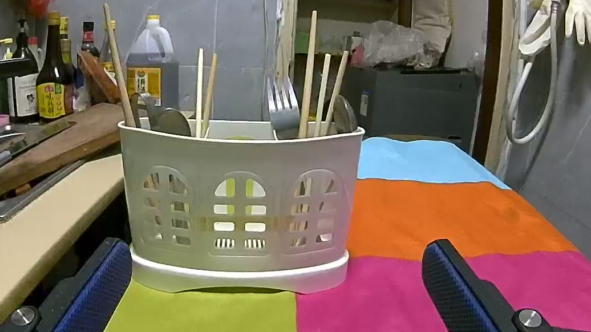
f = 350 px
I'm curious, is the white slotted plastic utensil caddy at (241,199) narrower than 40 centimeters? (Y/N) Y.
From the metal fork at (283,108), which vertical direction in the image leads to the white slotted plastic utensil caddy at (241,199)? Say up or down. down
